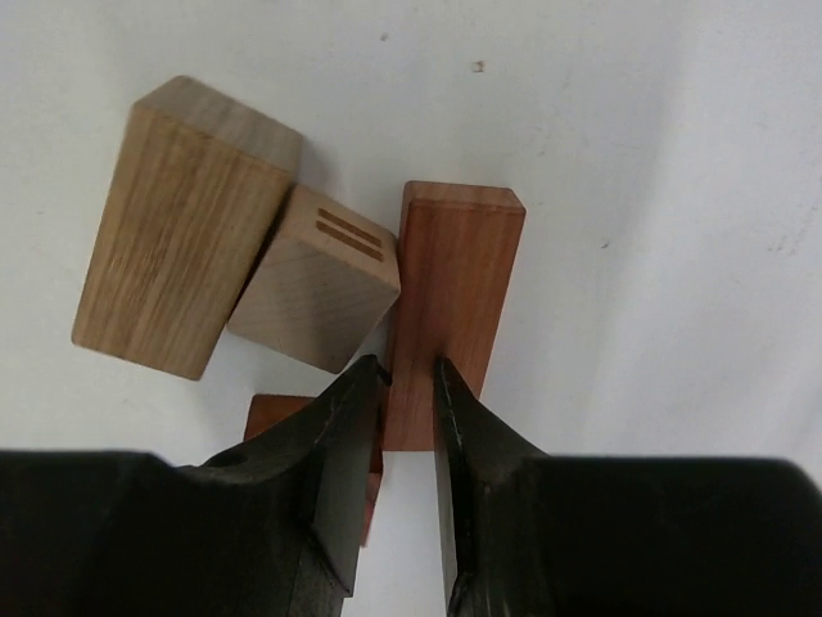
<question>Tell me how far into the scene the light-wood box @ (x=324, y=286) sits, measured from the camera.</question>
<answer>10.8 cm</answer>
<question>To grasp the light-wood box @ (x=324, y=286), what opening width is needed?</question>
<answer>2.8 cm</answer>
